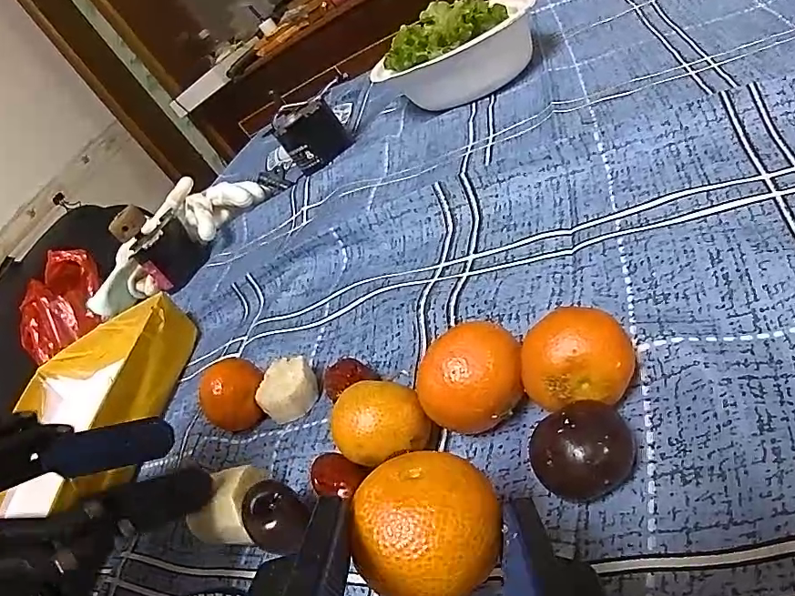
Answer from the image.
(1) Sweeping the gripper from the image's left edge toward its right edge, which object does it meet first, the large orange @ 426,528 or the dark plum? Format: JSON
Solution: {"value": "the large orange"}
(2) If the gripper were lined up over the dark plum but meant to reach the large orange @ 426,528, which way should it shift in the image, left or right? Format: JSON
Solution: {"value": "left"}
